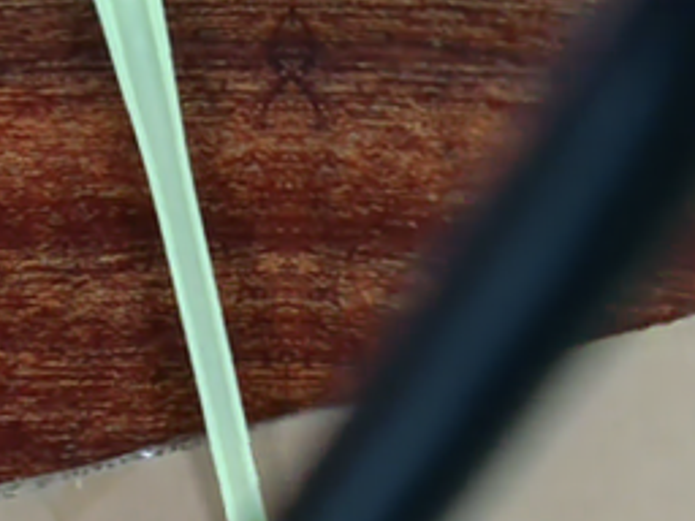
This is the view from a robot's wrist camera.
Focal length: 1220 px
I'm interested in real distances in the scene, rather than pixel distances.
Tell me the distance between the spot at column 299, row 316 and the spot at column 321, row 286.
Around 12 mm.
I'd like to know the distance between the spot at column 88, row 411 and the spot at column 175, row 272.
Around 51 mm.
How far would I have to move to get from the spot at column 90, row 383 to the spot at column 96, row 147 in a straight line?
Around 74 mm.
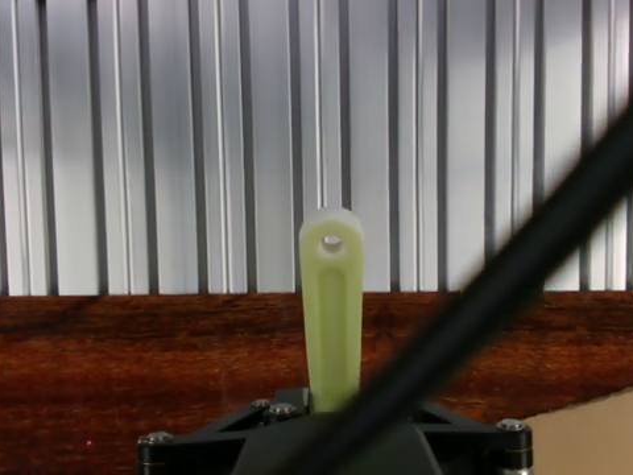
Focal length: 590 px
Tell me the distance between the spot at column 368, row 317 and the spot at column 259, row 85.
Around 209 mm.
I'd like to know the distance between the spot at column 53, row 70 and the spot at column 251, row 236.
Around 202 mm.
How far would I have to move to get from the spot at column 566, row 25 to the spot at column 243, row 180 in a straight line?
Around 290 mm.
